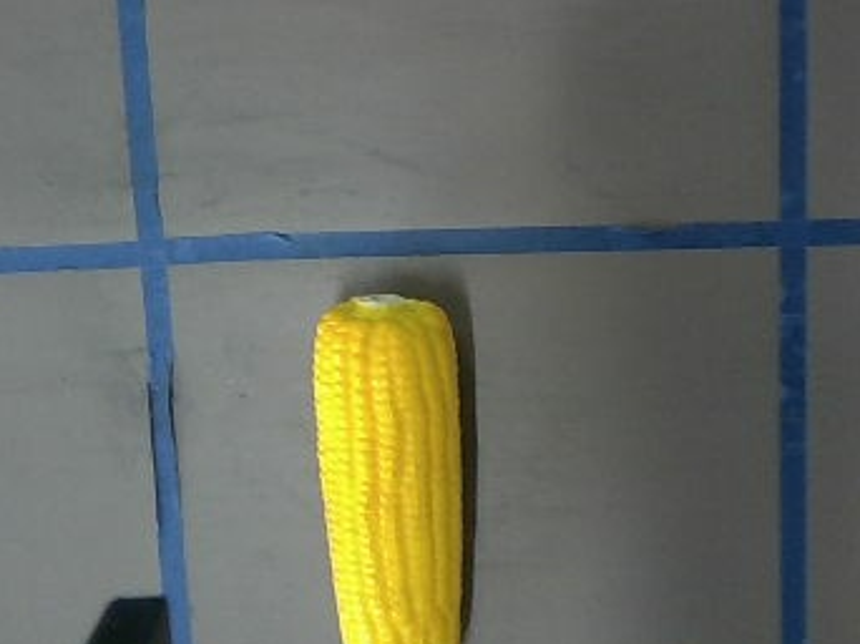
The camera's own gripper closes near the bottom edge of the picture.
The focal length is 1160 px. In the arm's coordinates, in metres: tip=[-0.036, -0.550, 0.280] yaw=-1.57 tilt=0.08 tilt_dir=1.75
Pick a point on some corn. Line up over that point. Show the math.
Corn: at (383, 348)
Spot straight below the gripper: (516, 264)
Gap right in the picture ≈ -0.045 m
Gap up in the picture ≈ -0.021 m
Picture right, in the arm's axes = (cos(yaw), sin(yaw)) = (cos(-1.57), sin(-1.57)) = (0.001, -1.000)
Picture up, in the arm's axes = (-sin(yaw), cos(yaw)) = (1.000, 0.001)
Move = gap right × picture right + gap up × picture up = -0.045 × (0.001, -1.000) + (-0.021) × (1.000, 0.001) = (-0.021, 0.045) m
Goal = tip + move = (-0.036, -0.550) + (-0.021, 0.045) = (-0.057, -0.505) m
Length of the move = √((-0.021)² + 0.045²) = 0.050 m
Already lined up (within 0.02 m)? 0.050 ≥ 0.02, so no
